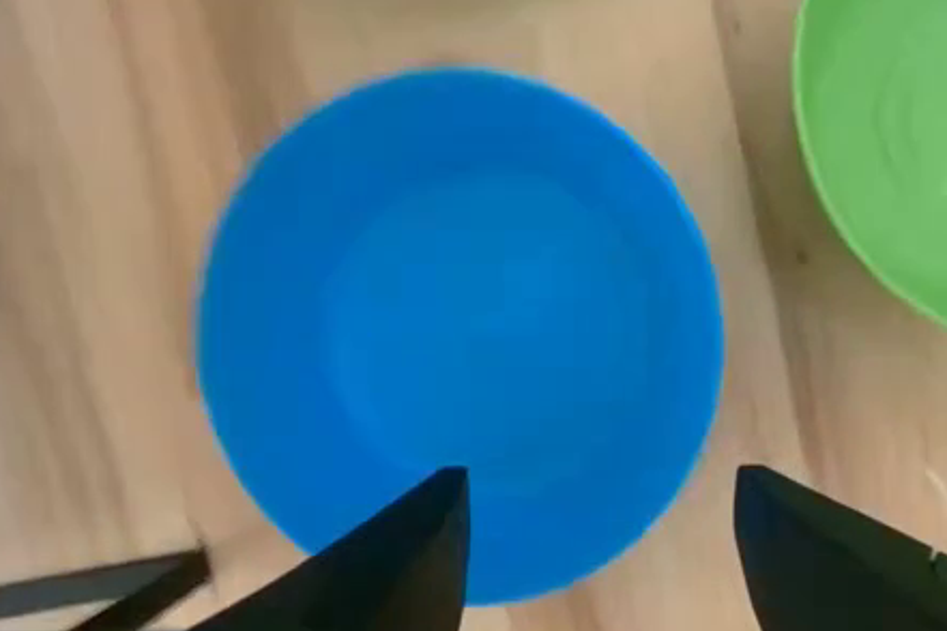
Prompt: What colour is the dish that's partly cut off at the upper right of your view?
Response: It's green.

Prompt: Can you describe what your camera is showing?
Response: I see a round blue bowl on a light wooden surface, with part of a green dish at the upper right and dark gripper fingers at the bottom.

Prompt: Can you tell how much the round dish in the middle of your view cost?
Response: No, I can't tell its price from a photo.

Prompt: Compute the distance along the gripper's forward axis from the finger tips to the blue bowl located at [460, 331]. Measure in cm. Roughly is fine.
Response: Approximately 9 centimetres.

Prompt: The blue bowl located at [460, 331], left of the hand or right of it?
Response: Left.

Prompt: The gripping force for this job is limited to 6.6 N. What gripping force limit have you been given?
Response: 6.6 N.

